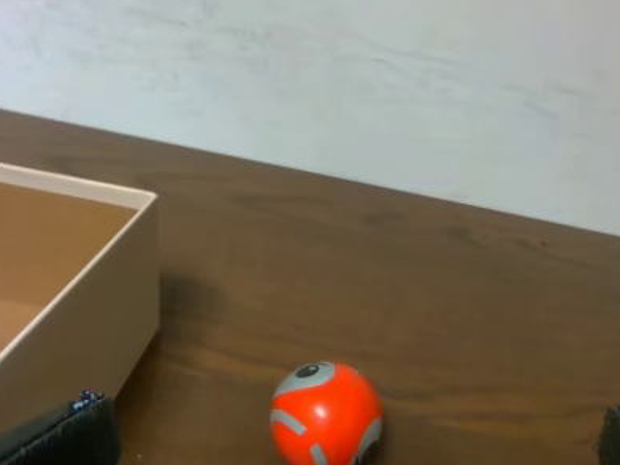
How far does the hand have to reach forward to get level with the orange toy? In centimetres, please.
12.1
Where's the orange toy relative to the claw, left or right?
left
